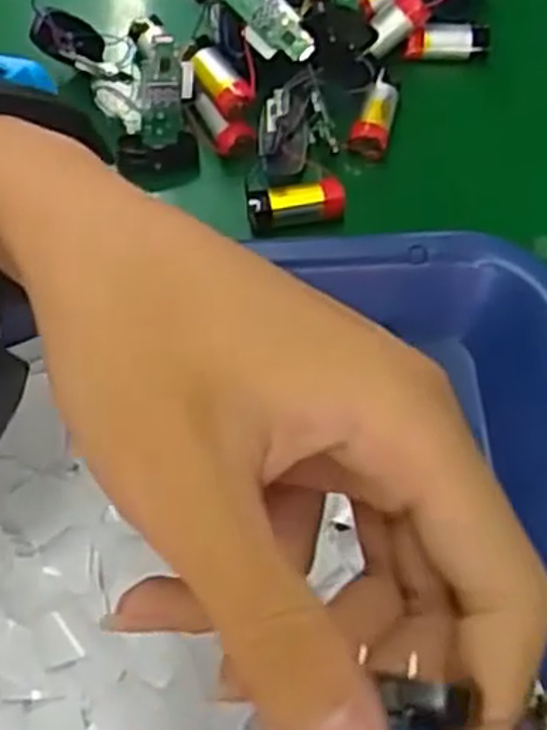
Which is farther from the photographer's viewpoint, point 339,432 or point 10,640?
point 10,640

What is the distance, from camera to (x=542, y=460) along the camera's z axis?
328 millimetres

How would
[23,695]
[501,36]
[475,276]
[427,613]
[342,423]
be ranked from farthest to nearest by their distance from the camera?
[501,36], [475,276], [23,695], [427,613], [342,423]

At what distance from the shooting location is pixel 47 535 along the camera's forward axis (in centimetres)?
31.0

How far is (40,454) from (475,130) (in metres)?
0.291

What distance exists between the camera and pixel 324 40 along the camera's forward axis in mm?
348

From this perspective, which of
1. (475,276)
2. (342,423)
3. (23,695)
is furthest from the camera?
(475,276)

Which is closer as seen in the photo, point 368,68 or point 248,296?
point 248,296

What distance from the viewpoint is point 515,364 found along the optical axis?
33.1 centimetres

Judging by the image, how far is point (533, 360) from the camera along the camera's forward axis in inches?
12.95

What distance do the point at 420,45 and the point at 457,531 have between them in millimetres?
266

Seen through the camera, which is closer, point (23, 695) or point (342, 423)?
point (342, 423)

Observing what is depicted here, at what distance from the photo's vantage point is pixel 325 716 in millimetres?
167

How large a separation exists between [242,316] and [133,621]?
7.4 centimetres

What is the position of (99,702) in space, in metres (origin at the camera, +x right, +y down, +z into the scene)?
(-0.053, 0.101, 0.296)

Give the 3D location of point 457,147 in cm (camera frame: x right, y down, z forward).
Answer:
(9.7, -11.4, 48.7)

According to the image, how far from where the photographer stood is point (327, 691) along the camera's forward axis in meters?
0.167

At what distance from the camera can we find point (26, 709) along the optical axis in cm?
29.1

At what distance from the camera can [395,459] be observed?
0.180m

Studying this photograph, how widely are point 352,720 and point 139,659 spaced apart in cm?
14.7

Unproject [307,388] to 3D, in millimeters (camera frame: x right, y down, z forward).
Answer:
(6, 4, 178)

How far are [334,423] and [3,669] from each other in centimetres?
16.8

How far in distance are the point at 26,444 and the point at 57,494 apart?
0.020 m
